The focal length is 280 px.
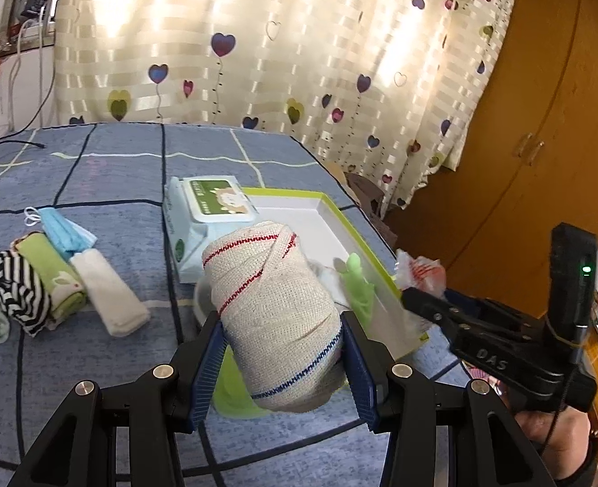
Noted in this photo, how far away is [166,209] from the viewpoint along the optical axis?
1.012ft

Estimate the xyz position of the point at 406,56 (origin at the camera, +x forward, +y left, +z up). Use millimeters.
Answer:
(700, -362, 603)

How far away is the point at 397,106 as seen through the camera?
0.829 meters

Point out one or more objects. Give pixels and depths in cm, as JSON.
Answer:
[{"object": "heart-patterned curtain", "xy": [281, 36], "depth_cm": 53.7}, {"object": "bandage roll", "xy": [277, 306], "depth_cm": 9.7}, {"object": "blue face mask", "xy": [63, 231], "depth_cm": 21.3}, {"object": "blue checked cloth", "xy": [64, 356], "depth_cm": 15.7}]

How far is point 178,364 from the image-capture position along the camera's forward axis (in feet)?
0.253

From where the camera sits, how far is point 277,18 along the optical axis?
49.0 cm

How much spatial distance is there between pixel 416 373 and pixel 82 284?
259mm

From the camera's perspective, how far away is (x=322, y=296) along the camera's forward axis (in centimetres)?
10.5

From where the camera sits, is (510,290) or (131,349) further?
(510,290)

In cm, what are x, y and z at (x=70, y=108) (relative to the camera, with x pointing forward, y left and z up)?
(39.2, 49.2, 30.2)

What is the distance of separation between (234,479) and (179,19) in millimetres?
754

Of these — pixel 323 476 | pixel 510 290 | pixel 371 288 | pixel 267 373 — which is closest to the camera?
pixel 267 373

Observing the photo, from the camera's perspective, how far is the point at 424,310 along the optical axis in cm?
19.1

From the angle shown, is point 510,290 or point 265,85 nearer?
point 265,85

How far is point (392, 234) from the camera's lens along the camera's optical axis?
0.988 m

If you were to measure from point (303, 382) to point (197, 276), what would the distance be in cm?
18.0

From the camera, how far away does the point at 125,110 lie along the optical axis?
0.478 metres

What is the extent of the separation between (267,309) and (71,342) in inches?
8.25
